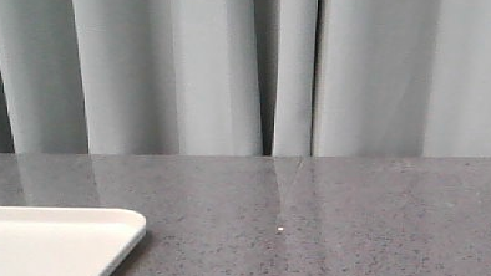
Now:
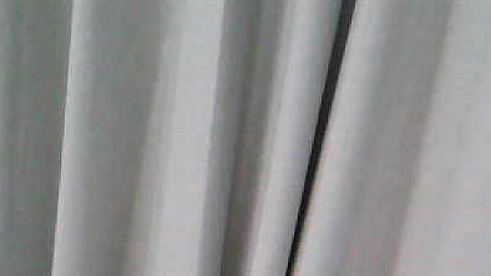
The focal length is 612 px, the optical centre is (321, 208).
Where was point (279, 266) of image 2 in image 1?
out of view
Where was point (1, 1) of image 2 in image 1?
out of view
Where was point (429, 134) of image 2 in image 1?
out of view
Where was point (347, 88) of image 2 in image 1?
out of view
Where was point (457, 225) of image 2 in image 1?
out of view
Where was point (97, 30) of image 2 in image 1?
out of view
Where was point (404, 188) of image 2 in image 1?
out of view
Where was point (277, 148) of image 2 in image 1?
out of view
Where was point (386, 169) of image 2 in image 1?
out of view
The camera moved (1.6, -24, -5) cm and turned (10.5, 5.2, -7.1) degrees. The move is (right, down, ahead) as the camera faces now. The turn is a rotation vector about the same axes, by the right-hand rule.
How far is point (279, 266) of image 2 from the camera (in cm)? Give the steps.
Same point in image 1: out of view, so can't triangulate
Depth: about 65.0 cm
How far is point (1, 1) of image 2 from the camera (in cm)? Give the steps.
Same point in image 1: out of view, so can't triangulate
Depth: about 60.1 cm
